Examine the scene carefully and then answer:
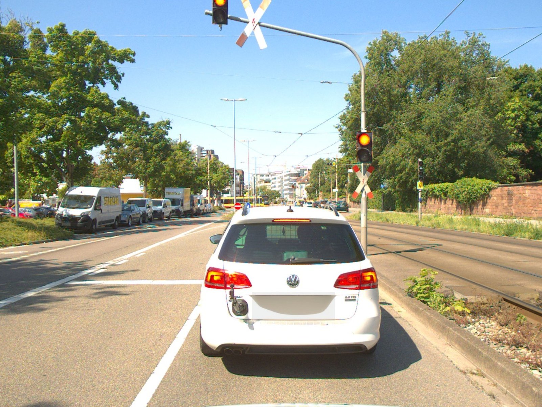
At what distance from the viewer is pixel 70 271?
475 inches

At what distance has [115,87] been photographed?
118ft

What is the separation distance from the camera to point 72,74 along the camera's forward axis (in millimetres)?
33844

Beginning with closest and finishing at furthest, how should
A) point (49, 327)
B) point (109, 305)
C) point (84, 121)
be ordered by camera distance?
1. point (49, 327)
2. point (109, 305)
3. point (84, 121)

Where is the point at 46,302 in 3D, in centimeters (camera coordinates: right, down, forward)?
(-340, 143, 836)

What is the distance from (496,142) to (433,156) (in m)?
11.1

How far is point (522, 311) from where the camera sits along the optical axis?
7473mm

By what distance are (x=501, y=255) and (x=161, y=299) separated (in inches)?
336

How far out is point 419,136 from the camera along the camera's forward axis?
5230 centimetres

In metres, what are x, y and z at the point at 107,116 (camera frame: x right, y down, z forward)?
(-9.56, -4.84, 32.17)

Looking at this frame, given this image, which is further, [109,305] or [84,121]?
[84,121]

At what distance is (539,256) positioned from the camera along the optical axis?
12.6m

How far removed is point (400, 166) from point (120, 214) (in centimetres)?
2807

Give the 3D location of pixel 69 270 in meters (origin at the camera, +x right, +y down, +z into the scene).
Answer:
(-4.53, 1.43, 12.43)

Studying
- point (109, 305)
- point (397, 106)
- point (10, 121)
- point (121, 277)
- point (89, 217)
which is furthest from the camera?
point (397, 106)

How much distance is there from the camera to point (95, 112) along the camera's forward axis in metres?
32.1

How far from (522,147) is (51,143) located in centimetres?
6213

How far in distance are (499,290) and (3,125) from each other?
78.2 feet

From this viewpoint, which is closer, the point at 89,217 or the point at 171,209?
the point at 89,217

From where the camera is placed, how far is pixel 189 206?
6338 cm

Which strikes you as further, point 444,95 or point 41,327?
point 444,95

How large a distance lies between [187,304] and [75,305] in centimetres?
166

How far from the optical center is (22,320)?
23.4 ft
